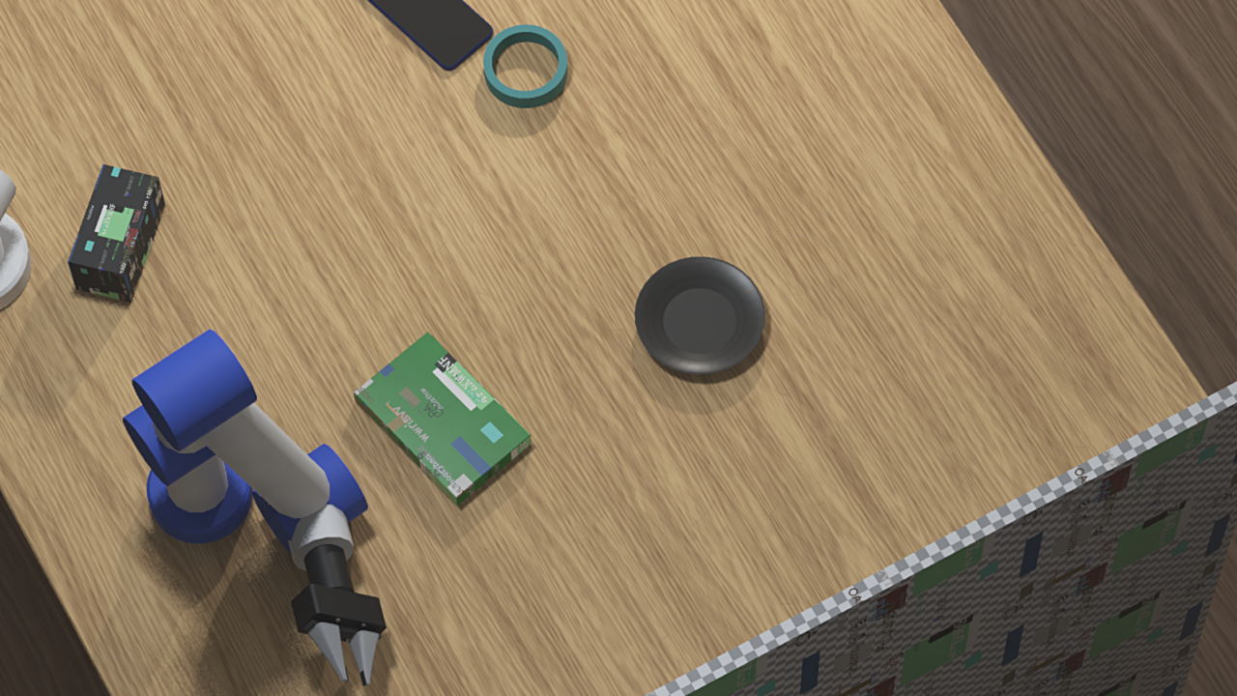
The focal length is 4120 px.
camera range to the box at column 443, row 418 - 4.47 metres
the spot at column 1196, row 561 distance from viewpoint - 4.69 metres
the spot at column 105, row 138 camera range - 4.65 metres
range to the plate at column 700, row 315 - 4.54 metres
